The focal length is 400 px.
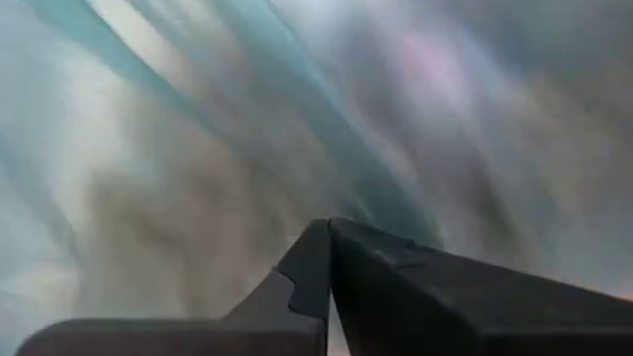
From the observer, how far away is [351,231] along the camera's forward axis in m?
0.09

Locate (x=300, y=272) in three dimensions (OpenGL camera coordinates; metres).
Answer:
(-0.003, -0.017, -0.074)

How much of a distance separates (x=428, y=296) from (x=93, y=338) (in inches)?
1.59

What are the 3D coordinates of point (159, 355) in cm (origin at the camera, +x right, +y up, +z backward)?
(-1.5, -1.6, -3.6)

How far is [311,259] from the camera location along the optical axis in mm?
79

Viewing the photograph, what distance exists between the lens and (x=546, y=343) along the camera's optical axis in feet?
0.12

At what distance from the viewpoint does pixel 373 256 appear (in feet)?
0.24

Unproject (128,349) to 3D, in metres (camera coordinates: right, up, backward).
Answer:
(-0.017, -0.016, -0.036)

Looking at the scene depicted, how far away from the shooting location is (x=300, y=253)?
0.271ft

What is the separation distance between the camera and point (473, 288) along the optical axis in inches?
2.25

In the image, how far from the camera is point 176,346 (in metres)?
0.04

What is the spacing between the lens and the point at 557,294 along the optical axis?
0.178 ft

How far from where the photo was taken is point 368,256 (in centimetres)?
7.8
